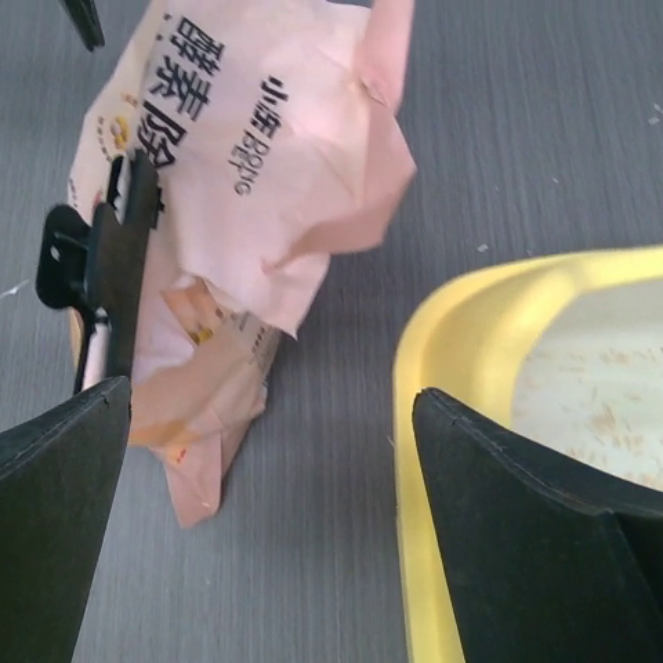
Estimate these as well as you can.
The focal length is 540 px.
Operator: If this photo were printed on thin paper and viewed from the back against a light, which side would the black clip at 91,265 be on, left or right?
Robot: right
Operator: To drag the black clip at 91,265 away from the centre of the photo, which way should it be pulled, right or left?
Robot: left
